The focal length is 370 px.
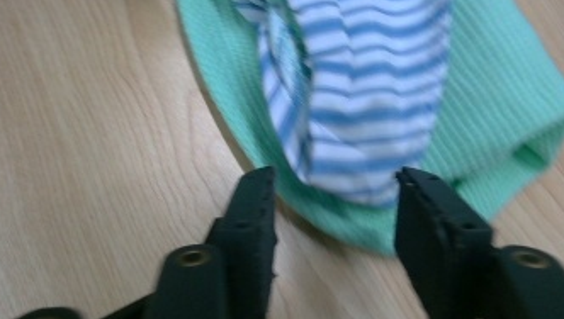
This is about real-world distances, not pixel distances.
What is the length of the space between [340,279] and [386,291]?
0.017 metres

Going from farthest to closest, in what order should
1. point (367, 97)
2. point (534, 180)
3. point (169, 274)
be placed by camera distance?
point (534, 180)
point (367, 97)
point (169, 274)

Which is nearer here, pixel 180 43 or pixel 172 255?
pixel 172 255

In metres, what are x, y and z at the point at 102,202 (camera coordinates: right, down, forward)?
(-0.054, 0.013, 0.114)

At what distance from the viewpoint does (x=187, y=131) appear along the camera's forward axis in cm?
12.7

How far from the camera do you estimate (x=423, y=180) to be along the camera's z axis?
88 millimetres

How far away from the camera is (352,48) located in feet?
0.413

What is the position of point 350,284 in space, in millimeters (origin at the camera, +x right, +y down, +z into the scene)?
(23, 41, 120)

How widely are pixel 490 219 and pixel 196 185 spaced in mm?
110

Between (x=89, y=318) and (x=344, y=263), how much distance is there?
7.7 centimetres

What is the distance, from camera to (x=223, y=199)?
121 millimetres

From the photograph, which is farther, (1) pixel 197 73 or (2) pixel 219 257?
(1) pixel 197 73

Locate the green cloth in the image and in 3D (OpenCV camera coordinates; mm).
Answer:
(508, 97), at (79, -22, 124)

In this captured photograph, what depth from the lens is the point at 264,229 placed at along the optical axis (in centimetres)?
7.7

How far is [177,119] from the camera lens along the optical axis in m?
0.128

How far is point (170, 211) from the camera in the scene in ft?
0.383

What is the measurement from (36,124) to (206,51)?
59 millimetres

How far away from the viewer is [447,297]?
2.75 inches
